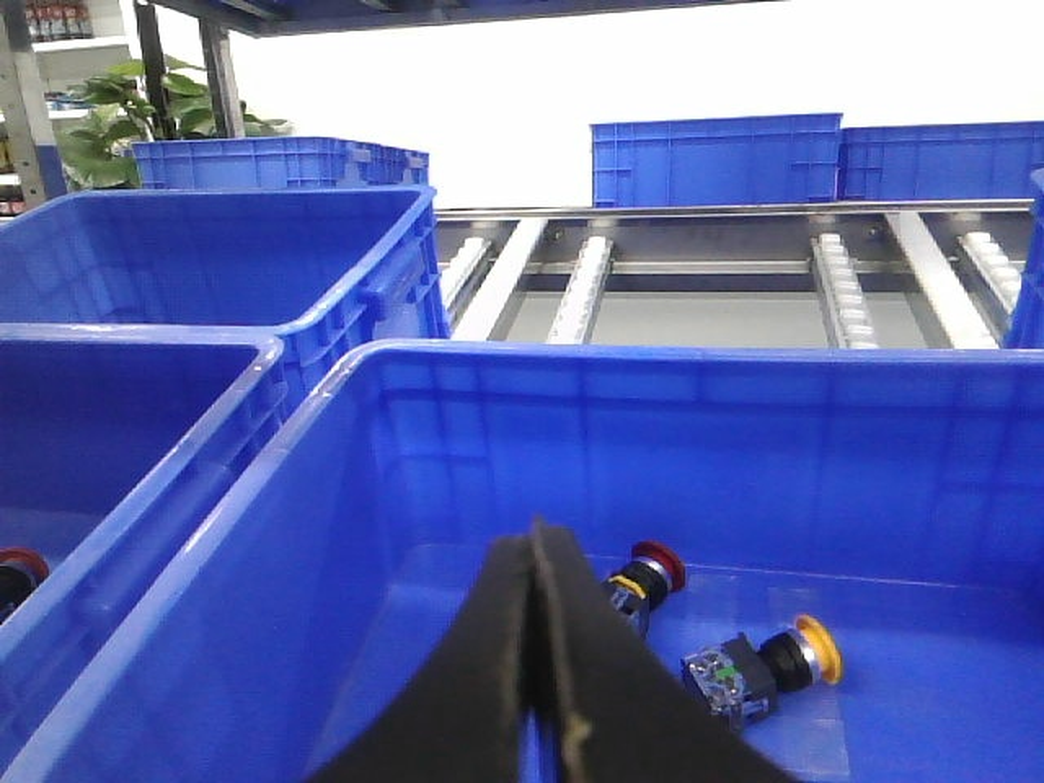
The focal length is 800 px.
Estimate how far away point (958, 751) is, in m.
0.406
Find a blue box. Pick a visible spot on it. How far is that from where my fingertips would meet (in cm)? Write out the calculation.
Where the fingertips would meet: pixel (537, 593), depth ≈ 11.7 cm
Blue box: pixel (744, 159), depth ≈ 141.2 cm
Forward = object depth - fingertip depth = 141.2 - 11.7 = 129.5 cm
Right of the fingertips ≈ 39.5 cm
Down from the fingertips ≈ -40.6 cm
Total distance = sqrt(forward^2 + right^2 + down^2) = sqrt(129.5^2 + 39.5^2 + (-40.6)^2) = 141.3 cm
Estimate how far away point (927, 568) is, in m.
0.494
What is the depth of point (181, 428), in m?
0.564
